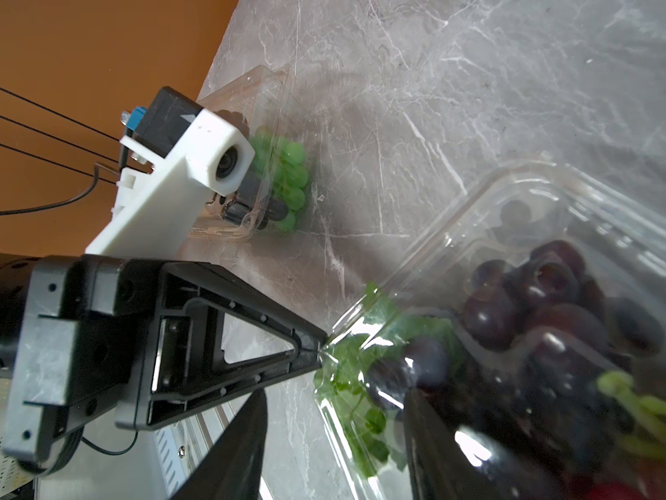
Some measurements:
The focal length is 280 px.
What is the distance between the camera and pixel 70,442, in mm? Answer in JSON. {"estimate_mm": 107}
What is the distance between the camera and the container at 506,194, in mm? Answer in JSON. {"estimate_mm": 156}
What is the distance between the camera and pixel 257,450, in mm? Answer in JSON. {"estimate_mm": 86}
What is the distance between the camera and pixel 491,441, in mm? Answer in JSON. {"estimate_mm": 89}
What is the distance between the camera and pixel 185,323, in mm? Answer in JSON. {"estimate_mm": 125}
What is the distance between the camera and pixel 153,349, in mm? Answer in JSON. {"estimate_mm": 116}
